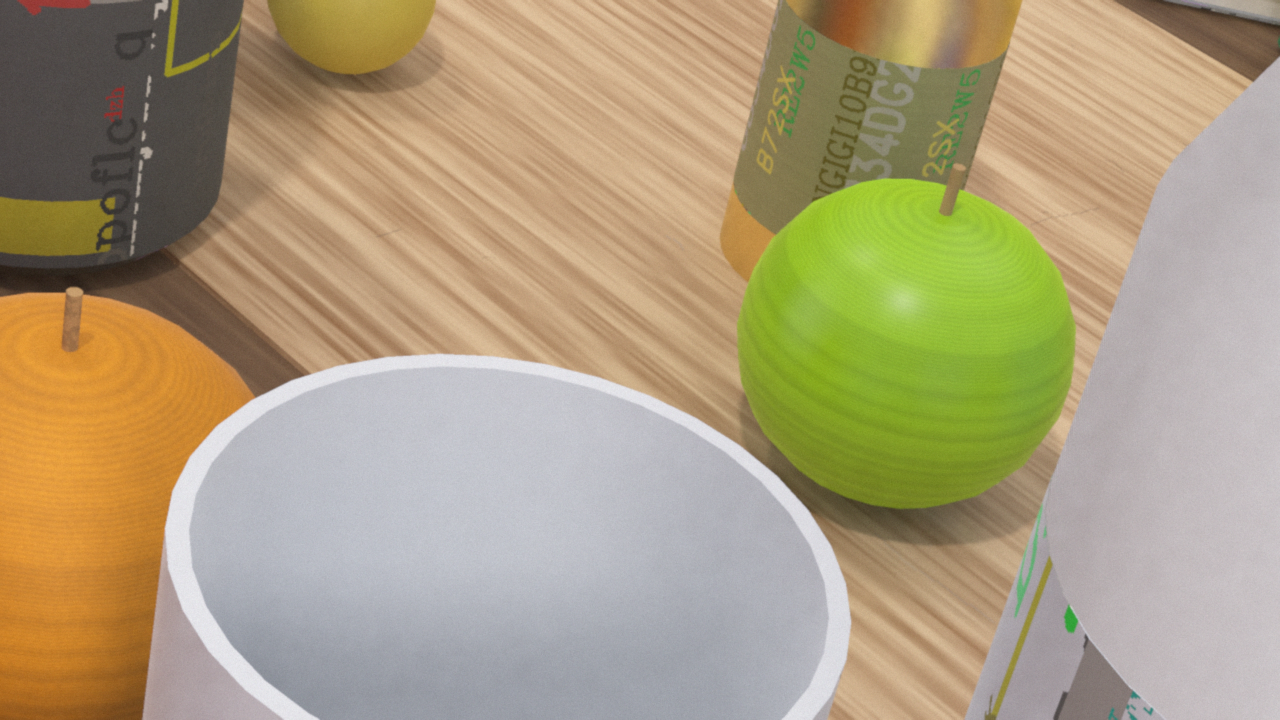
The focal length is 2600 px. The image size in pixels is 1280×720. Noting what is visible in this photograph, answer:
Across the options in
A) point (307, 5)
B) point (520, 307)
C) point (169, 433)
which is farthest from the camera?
point (307, 5)

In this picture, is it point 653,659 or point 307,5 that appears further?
point 307,5

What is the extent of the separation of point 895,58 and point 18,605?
234 millimetres

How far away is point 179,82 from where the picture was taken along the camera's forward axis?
0.509 metres

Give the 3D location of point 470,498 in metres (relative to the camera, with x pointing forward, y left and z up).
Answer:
(0.390, 0.025, -0.021)

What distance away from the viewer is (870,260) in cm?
48.3

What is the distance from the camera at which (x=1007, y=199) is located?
629 mm

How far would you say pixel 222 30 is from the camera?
0.515m

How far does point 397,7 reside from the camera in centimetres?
59.4

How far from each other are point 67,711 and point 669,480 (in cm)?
9.6

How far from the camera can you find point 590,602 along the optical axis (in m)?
0.397

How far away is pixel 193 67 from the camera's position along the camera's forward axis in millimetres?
510

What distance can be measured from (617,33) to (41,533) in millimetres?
315

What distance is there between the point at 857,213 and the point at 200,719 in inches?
8.22

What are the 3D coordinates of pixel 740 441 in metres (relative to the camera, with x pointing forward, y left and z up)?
(0.525, -0.020, -0.016)

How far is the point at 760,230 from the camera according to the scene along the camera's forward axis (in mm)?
568

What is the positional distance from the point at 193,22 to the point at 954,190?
150mm

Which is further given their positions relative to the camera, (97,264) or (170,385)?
(97,264)

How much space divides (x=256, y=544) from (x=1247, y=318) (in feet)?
0.600

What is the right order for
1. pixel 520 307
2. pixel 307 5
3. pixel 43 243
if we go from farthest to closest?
1. pixel 307 5
2. pixel 520 307
3. pixel 43 243

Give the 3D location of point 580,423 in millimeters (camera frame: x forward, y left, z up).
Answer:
(381, 9, -9)

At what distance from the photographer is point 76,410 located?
38.4cm

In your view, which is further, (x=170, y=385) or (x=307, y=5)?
(x=307, y=5)
